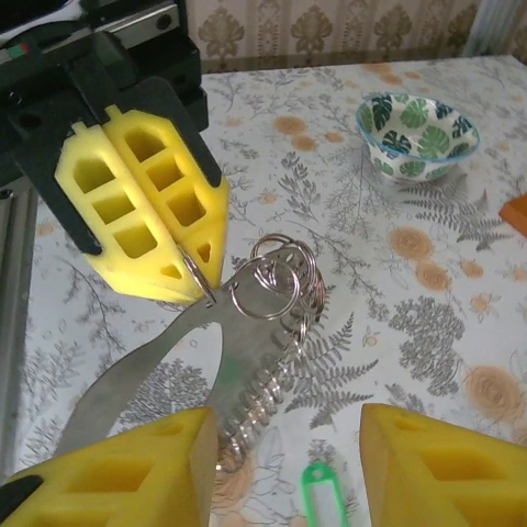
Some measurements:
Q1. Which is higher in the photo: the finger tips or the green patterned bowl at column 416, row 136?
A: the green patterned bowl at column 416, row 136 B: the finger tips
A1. A

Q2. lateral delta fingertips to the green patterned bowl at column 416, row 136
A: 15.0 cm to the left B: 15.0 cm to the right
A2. B

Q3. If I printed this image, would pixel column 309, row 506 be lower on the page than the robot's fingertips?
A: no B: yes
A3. B

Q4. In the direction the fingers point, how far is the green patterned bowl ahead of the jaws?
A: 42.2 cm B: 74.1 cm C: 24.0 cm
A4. A

